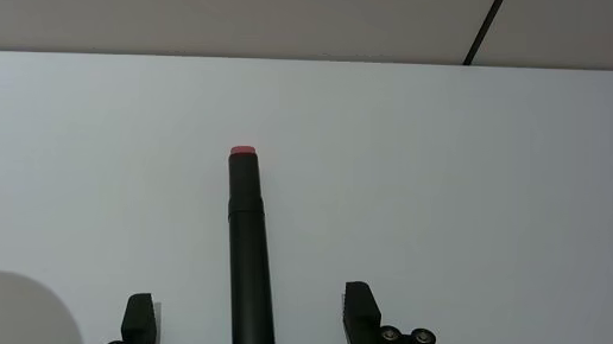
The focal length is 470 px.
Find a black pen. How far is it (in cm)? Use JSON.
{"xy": [247, 261], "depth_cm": 18.2}
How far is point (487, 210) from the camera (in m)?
0.22
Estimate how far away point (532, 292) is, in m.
0.20
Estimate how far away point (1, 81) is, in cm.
26.1
